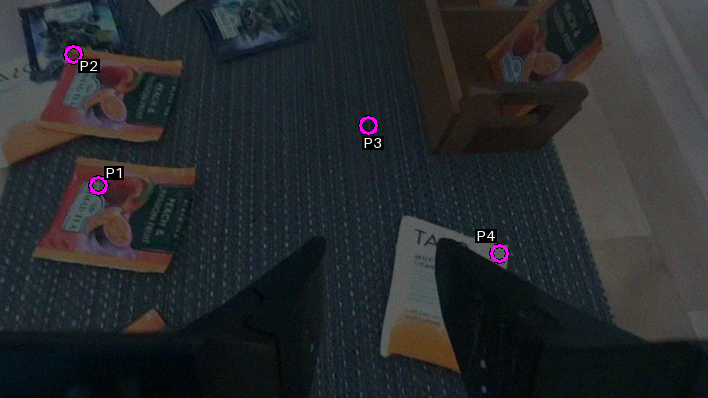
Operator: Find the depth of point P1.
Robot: It's about 23.0 cm away.
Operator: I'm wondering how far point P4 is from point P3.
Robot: 11.8 cm or so.
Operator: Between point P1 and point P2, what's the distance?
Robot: They're about 10.9 cm apart.
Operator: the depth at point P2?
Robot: About 26.6 cm.
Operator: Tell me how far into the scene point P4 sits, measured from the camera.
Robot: It's about 23.4 cm away.
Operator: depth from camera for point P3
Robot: I'd estimate 26.8 cm.
